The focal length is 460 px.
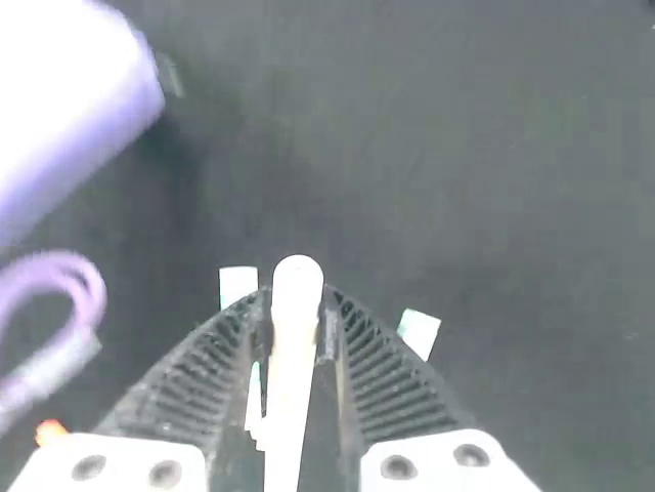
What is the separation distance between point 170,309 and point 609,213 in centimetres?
26.0

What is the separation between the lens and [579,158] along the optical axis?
0.271m

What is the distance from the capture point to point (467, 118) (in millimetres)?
264

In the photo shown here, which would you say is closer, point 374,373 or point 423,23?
point 374,373

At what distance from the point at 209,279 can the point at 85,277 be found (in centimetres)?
6.4

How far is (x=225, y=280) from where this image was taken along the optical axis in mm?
257

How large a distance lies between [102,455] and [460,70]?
25.3 cm

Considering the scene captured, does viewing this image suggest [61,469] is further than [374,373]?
No

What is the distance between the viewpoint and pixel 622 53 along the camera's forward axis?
0.878ft

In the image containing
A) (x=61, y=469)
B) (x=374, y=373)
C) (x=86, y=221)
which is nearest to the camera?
(x=61, y=469)

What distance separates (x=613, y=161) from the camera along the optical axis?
273 mm

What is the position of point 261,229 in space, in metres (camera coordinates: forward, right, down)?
(0.258, -0.033, -0.007)

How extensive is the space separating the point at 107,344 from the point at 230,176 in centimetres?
11.2

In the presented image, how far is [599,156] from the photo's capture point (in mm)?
272

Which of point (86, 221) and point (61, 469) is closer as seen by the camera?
point (61, 469)

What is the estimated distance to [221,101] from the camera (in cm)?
25.0

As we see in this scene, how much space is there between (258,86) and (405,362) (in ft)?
0.629

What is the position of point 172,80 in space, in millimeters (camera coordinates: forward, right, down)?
(247, -79, -86)

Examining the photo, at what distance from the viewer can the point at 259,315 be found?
126mm

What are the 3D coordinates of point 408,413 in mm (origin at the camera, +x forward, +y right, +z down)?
(91, 17, 33)

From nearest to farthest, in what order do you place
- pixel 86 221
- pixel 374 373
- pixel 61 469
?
1. pixel 61 469
2. pixel 374 373
3. pixel 86 221

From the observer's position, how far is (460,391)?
0.892 ft

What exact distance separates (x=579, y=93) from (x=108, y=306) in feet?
0.947
